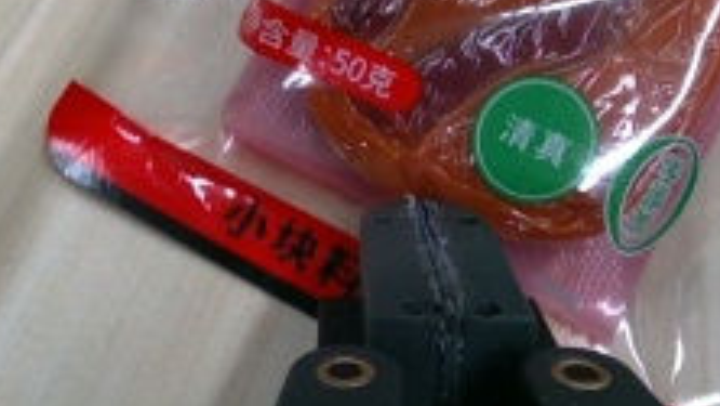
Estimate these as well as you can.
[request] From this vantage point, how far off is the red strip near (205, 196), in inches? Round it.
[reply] 4 inches
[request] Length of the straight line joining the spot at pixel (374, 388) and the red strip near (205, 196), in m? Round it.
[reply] 0.06 meters
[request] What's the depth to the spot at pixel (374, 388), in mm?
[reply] 64 millimeters
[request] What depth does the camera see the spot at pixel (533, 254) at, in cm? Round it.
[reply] 10 centimeters
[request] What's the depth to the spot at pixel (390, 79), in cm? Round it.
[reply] 11 centimeters
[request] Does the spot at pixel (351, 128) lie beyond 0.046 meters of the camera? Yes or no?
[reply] yes
